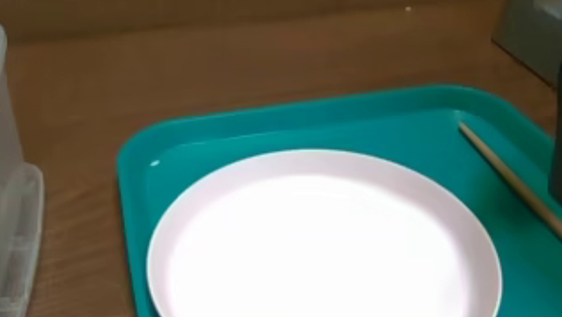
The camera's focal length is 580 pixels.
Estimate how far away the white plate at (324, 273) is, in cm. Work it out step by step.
True span ≈ 18.1 cm
Edge pixels: (151, 293), (494, 255)
Apparent span = sqrt((494 - 151)^2 + (293 - 255)^2) = 345 px
Depth = focal length * true span / apparent span = 580 * 18.1 / 345 = 30.4 cm
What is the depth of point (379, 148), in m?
0.42
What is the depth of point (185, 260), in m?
0.32
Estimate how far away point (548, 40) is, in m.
0.52
